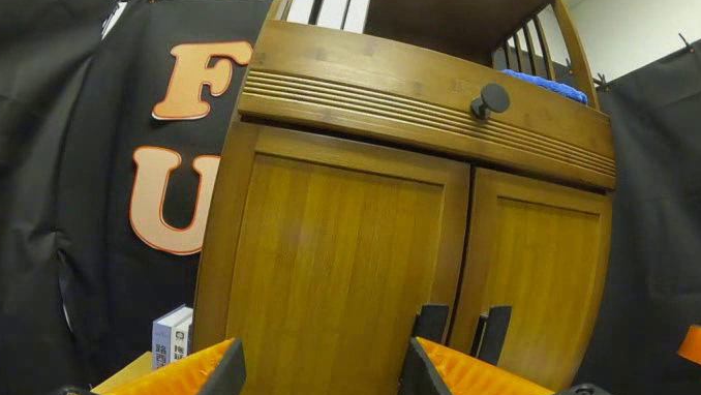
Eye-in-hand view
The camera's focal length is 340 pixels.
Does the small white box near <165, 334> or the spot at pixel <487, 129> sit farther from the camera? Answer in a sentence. Of the small white box near <165, 334> and the spot at pixel <487, 129>, the camera is farther from the small white box near <165, 334>.
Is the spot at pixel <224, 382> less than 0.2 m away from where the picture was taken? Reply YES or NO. YES
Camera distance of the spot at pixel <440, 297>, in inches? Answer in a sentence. The spot at pixel <440, 297> is at a depth of 13.3 in.
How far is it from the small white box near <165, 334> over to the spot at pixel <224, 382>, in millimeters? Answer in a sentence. Measured point to point, the small white box near <165, 334> and the spot at pixel <224, 382> are 475 mm apart.
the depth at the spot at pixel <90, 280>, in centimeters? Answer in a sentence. In camera coordinates, the spot at pixel <90, 280> has a depth of 71.2 cm.
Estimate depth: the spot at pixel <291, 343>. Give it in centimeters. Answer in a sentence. Looking through the camera, the spot at pixel <291, 343> is about 30.6 cm away.
